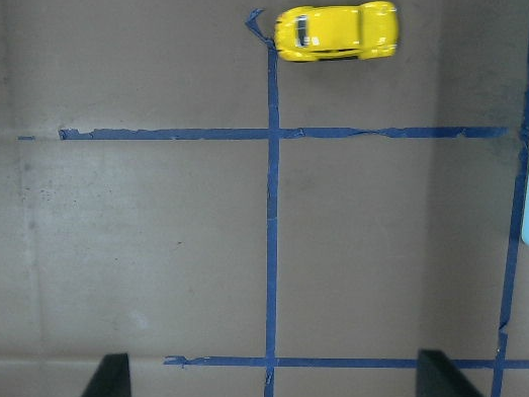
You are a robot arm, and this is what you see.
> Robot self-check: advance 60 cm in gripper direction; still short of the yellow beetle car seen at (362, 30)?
no
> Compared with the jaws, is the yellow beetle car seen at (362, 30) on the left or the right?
Relative to the end effector, the yellow beetle car seen at (362, 30) falls on the right.
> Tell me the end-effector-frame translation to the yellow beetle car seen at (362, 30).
In gripper coordinates, the offset from the fingertips to the yellow beetle car seen at (362, 30) is 9.8 cm right, 17.6 cm up and 26.5 cm forward.
